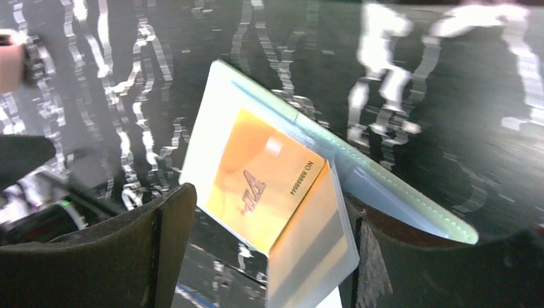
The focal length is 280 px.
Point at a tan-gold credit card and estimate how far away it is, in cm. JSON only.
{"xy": [269, 169], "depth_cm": 15.8}
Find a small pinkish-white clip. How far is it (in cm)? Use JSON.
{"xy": [12, 38], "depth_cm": 26.9}
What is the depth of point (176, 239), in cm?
12.1
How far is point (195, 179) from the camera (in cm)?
19.6
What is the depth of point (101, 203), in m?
0.310
